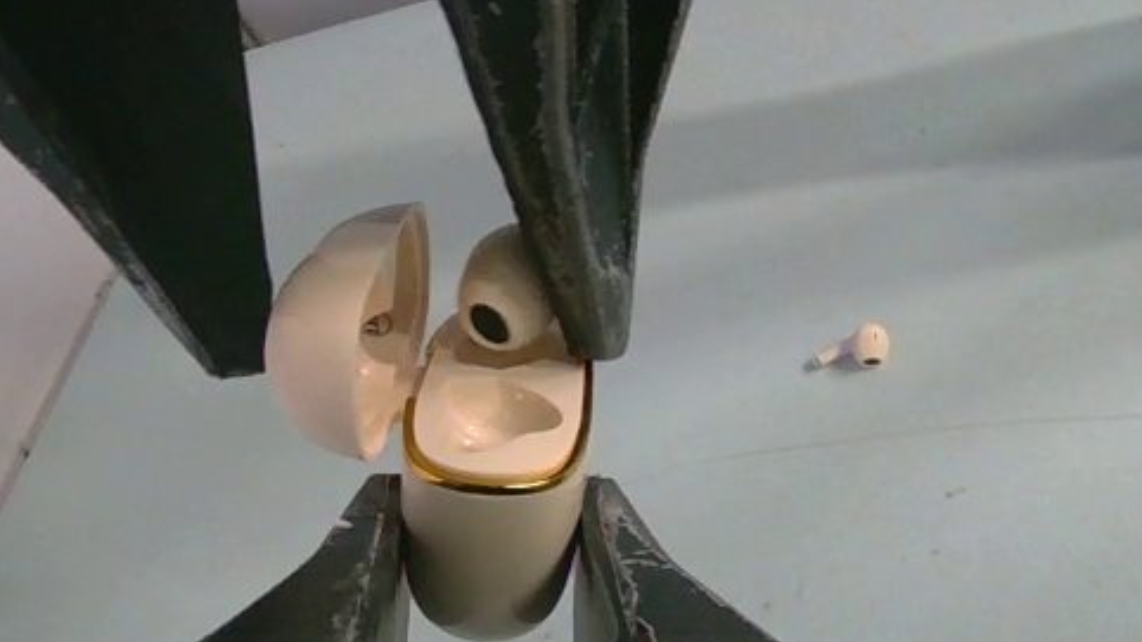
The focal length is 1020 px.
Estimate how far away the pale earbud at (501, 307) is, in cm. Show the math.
Actual size ≈ 1.6 cm
Edge pixels: (479, 243), (516, 350)
Size in the image = √((516 − 479)² + (350 − 243)²) = 113 px
Distance from the camera = focal length × actual size ÷ size in the image = 1020 × 1.6 ÷ 113 = 14.4 cm
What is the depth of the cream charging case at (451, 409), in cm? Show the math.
Actual size ≈ 5.1 cm
Edge pixels: (328, 232), (566, 575)
Size in the image = √((566 − 328)² + (575 − 232)²) = 417 px
Distance from the camera = focal length × actual size ÷ size in the image = 1020 × 5.1 ÷ 417 = 12.5 cm
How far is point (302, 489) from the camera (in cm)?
52.1
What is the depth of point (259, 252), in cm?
17.0
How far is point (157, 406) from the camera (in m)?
0.608
